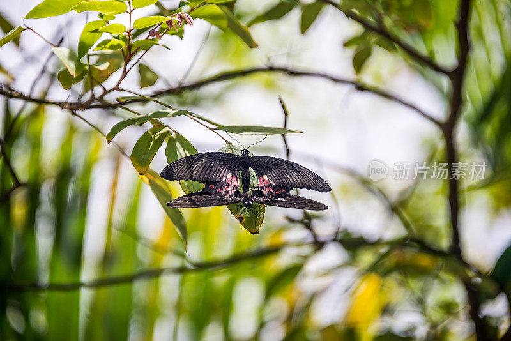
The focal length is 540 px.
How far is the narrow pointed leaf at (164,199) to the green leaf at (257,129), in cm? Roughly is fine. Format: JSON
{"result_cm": 9}
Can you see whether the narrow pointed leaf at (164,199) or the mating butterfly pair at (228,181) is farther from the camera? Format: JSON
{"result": "narrow pointed leaf"}
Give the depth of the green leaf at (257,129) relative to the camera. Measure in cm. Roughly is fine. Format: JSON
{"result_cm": 33}
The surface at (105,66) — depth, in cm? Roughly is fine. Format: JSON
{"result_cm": 43}
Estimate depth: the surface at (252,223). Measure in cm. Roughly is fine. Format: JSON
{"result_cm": 32}
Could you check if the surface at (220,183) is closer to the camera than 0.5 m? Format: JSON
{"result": true}
